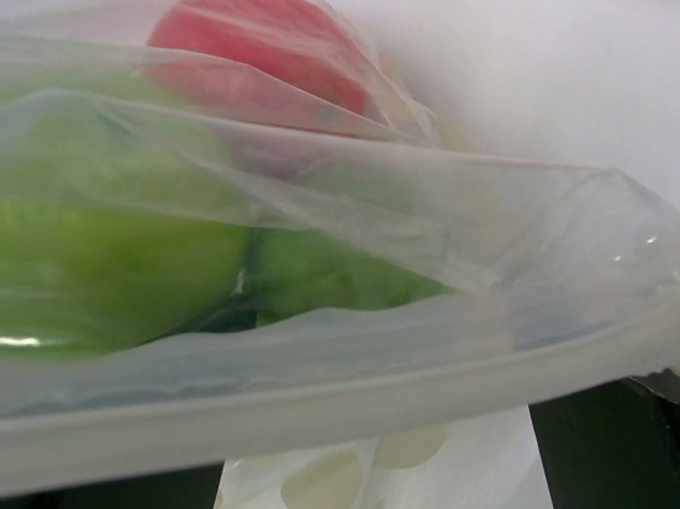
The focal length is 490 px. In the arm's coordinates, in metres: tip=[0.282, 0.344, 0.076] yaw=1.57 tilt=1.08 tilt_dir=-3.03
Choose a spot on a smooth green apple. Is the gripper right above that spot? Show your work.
Smooth green apple: at (116, 253)
Where the gripper would land: (412, 313)
Gap right in the picture ≈ -0.065 m
Gap up in the picture ≈ 0.012 m
Picture right, in the arm's axes = (cos(yaw), sin(yaw)) = (cos(1.57), sin(1.57)) = (0.001, 1.000)
Picture up, in the arm's axes = (-sin(yaw), cos(yaw)) = (-1.000, 0.001)
Move = gap right × picture right + gap up × picture up = -0.065 × (0.001, 1.000) + 0.012 × (-1.000, 0.001) = (-0.012, -0.065) m
Target = tip + move = (0.282, 0.344) + (-0.012, -0.065) = (0.270, 0.279) m
Length of the move = √((-0.012)² + (-0.065)²) = 0.066 m
Lined up (within 0.02 m)? 0.066 ≥ 0.02, so no
